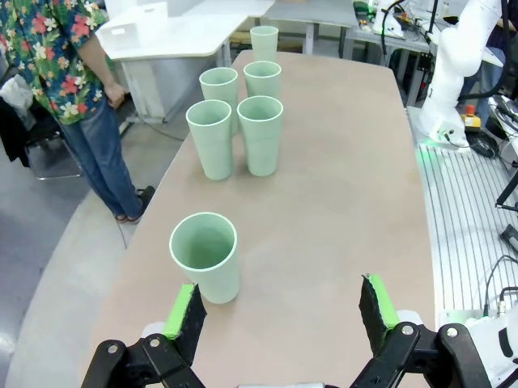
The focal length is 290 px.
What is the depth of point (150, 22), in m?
1.208
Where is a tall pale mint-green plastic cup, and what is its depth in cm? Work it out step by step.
Location: (260, 112)
Edges: (260, 96), (260, 175)
Apparent size = 175 - 96 = 79 px
Real size ≈ 17.4 cm
Depth = focal length * real size / apparent size = 290 * 17.4 / 79 = 63.9 cm
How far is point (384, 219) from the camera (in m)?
0.579
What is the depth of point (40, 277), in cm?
144.4
